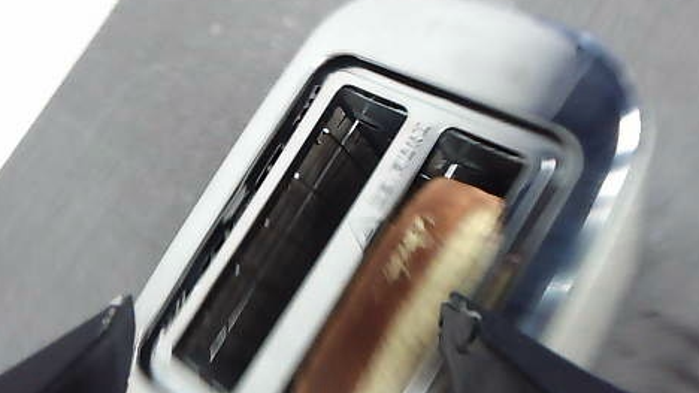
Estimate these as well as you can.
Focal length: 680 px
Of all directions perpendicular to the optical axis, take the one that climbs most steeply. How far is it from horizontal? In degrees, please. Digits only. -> 28
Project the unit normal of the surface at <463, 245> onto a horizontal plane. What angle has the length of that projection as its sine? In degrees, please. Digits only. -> 76
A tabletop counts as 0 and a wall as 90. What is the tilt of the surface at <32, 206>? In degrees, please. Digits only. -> 0
